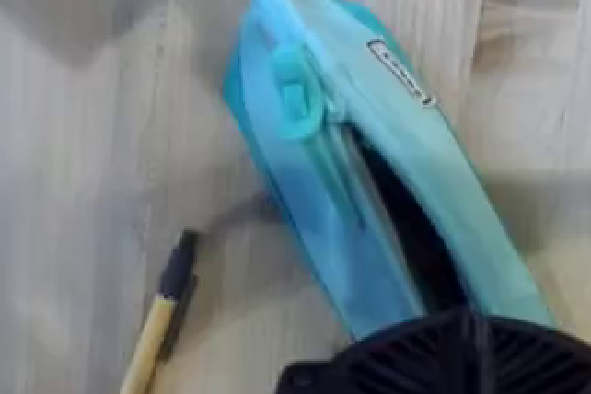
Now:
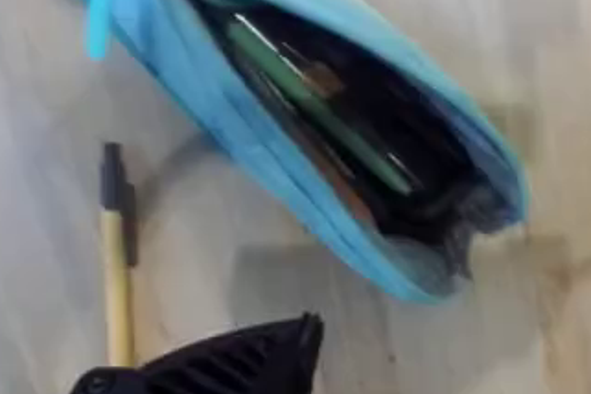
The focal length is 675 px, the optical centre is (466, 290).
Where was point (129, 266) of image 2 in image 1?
[160, 359]
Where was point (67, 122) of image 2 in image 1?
[158, 197]
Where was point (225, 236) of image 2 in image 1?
[269, 358]
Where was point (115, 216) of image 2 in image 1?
[168, 305]
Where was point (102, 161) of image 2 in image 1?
[176, 245]
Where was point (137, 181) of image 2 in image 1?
[202, 275]
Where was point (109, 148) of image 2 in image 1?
[188, 235]
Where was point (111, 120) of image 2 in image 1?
[202, 210]
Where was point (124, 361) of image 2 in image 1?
out of view
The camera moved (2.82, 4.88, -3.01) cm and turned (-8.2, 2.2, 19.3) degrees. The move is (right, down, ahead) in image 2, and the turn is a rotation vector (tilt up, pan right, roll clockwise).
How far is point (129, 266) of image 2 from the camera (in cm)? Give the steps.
Same point in image 1: (160, 359)
Lens distortion: small
With the camera's turn undone = (160, 359) rotated by (8.2, -2.2, -19.3) degrees = (158, 366)
Shift in y = 366 − 266 = 100 px
Pixels from centre = 366 − 290 = 76 px
Depth = (focal length × move down − pixels from centre × move ahead) / shift = (675 × 4.88 − 76 × (-3.01)) / 100 = (3294 − (-228.76)) / 100 = 3522.76 / 100 = 35.2 cm
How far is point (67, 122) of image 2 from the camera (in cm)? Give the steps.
Same point in image 1: (158, 197)
Lens distortion: small
With the camera's turn undone = (158, 197) rotated by (8.2, -2.2, -19.3) degrees = (90, 212)
Shift in y = 212 − 122 = 90 px
Pixels from centre = 212 − 290 = -78 px
Depth = (focal length × move down − pixels from centre × move ahead) / shift = (675 × 4.88 − (-78) × (-3.01)) / 90 = (3294 − 234.78) / 90 = 3059.22 / 90 = 34.0 cm
